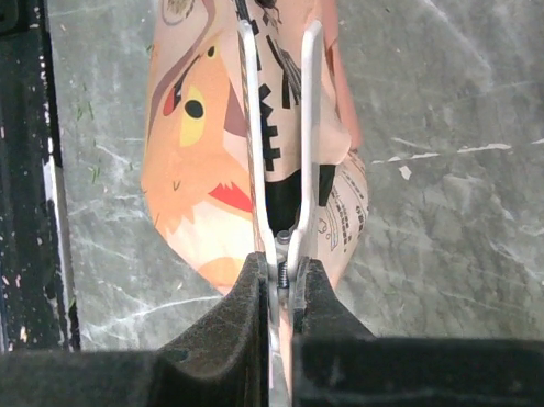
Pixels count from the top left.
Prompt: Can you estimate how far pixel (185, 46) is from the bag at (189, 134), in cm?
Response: 5.3 cm

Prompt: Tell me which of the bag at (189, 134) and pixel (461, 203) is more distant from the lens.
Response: pixel (461, 203)

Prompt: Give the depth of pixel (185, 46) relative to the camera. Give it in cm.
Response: 23.1 cm

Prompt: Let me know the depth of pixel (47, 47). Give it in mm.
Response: 383 mm

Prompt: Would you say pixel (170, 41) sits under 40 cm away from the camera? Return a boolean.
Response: true

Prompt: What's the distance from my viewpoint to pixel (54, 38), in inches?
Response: 15.0 in

